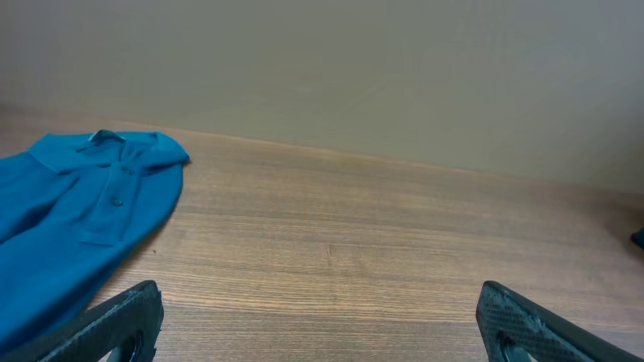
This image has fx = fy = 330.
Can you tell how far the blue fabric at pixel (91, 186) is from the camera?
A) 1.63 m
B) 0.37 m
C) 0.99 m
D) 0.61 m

B)

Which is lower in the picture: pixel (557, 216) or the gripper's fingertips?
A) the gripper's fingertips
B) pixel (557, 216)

A)

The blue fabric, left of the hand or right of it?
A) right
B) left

B)

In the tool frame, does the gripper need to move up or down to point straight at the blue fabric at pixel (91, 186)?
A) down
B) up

A)

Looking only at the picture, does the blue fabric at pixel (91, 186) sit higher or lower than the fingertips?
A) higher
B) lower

A)

